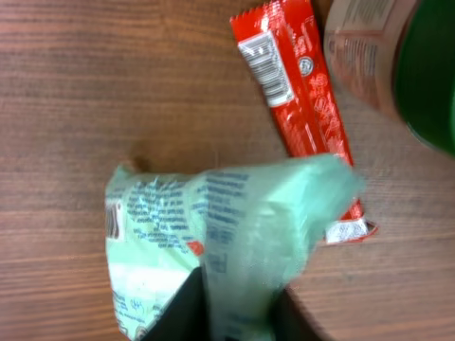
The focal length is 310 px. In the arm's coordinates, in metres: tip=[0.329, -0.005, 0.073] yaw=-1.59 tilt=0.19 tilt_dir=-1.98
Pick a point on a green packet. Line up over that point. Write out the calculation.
Green packet: at (235, 221)
Going straight down, the gripper lands at: (208, 160)
Offset right in the image ≈ -0.001 m
Offset up in the image ≈ 0.028 m, ignoring height (the point only appears below the landing spot because of the viewpoint)
Image right, in the arm's axes = (cos(yaw), sin(yaw)) = (cos(-1.59), sin(-1.59)) = (-0.019, -1.000)
Image up, in the arm's axes = (-sin(yaw), cos(yaw)) = (1.000, -0.019)
Move = offset right × image right + offset up × image up = -0.001 × (-0.019, -1.000) + 0.028 × (1.000, -0.019) = (0.028, 0.000) m
Target = tip + move = (0.329, -0.005) + (0.028, 0.000) = (0.357, -0.005) m
Length of the move = √(0.028² + 0.000²) = 0.028 m
Lined up before the move (within 0.02 m)? 0.028 ≥ 0.02, so no
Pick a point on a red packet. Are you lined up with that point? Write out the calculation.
Red packet: at (275, 31)
Going straight down, the gripper lands at: (208, 160)
Offset right in the image ≈ 0.032 m
Offset up in the image ≈ 0.065 m
Image right, in the arm's axes = (cos(yaw), sin(yaw)) = (cos(-1.59), sin(-1.59)) = (-0.019, -1.000)
Image up, in the arm's axes = (-sin(yaw), cos(yaw)) = (1.000, -0.019)
Move = offset right × image right + offset up × image up = 0.032 × (-0.019, -1.000) + 0.065 × (1.000, -0.019) = (0.064, -0.033) m
Target = tip + move = (0.329, -0.005) + (0.064, -0.033) = (0.393, -0.038) m
Length of the move = √(0.064² + (-0.033)²) = 0.072 m
Lined up (within 0.02 m)? 0.072 ≥ 0.02, so no
